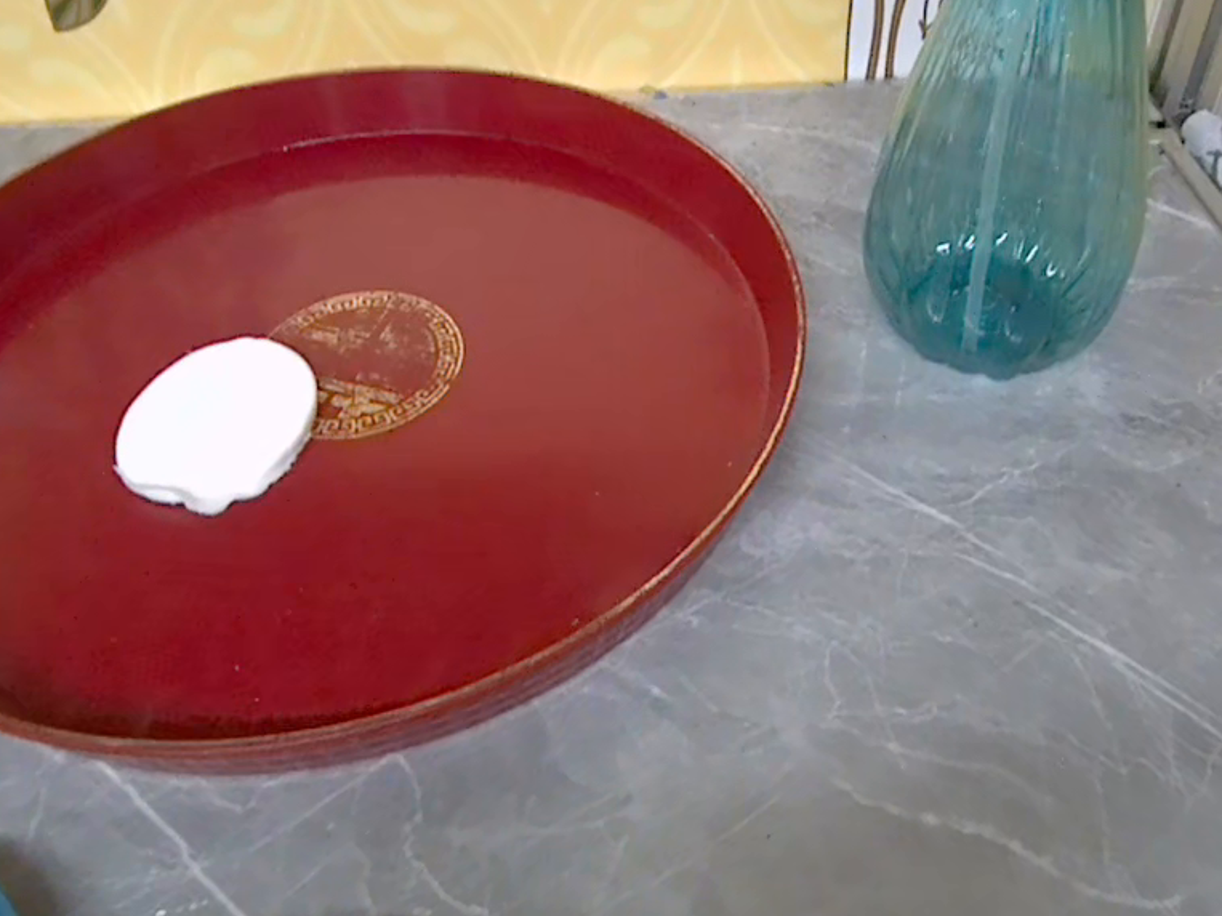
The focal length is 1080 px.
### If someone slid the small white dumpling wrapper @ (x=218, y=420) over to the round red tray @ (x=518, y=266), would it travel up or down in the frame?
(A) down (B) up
(B) up

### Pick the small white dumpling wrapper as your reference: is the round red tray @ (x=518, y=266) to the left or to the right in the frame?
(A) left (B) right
(B) right

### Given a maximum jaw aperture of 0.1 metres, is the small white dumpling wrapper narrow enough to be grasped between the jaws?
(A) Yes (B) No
(A) Yes

